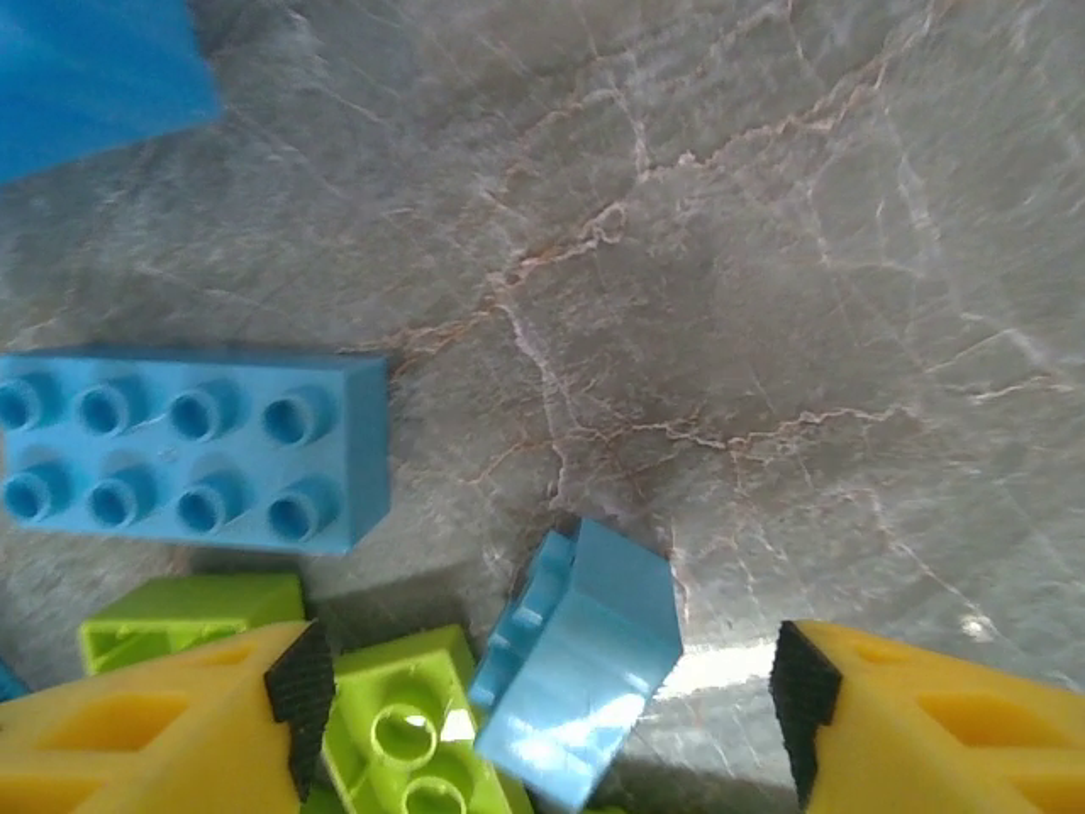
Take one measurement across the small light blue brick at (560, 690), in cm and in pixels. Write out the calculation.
Actual span ~ 4.3 cm
Edges: (514, 774), (640, 546)
Span in pixels = sqrt((640 - 514)**2 + (774 - 546)**2) = 260 px
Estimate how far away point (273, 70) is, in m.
0.118
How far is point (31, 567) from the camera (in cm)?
14.2
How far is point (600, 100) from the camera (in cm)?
11.2
